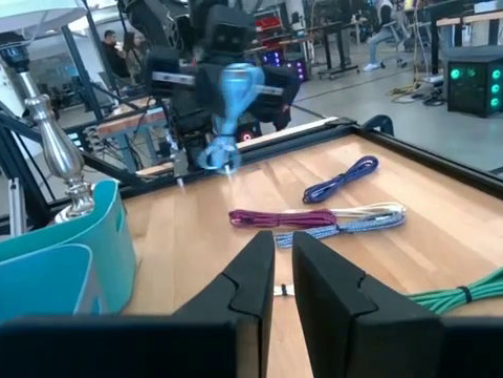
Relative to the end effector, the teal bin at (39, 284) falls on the left.
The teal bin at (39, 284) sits 32 centimetres from the camera.
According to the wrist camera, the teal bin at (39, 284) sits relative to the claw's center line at 14 centimetres down.
